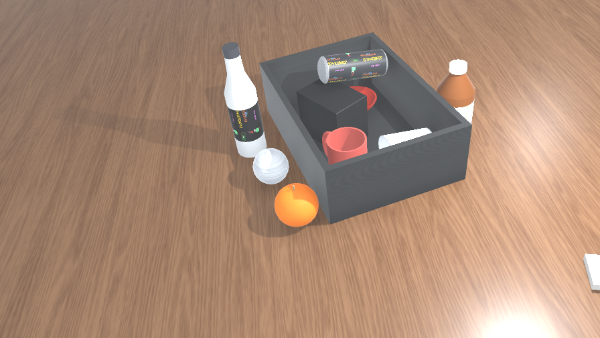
- Is the bottle at (x=242, y=104) at a shallower depth than the spot at pixel (x=535, y=304)? Return a boolean.
- False
- Out of the ball at (x=270, y=165) and the spot at pixel (x=157, y=82), which one is the farther away?
- The spot at pixel (x=157, y=82)
- depth of the can at (x=352, y=66)
- 101.7 cm
- Looking at this photo, is the spot at pixel (x=7, y=110) or the spot at pixel (x=477, y=131) farther from where the picture was taken?
- The spot at pixel (x=7, y=110)
- Can you tell me whether the spot at pixel (x=546, y=110) or the spot at pixel (x=253, y=73) is closer to the camera?
- The spot at pixel (x=546, y=110)
- Next, the distance between the ball at (x=270, y=165) and the can at (x=352, y=66).
- 26.0 cm
- Please report the distance between the lens and the box at (x=331, y=108).
- 97.2 cm
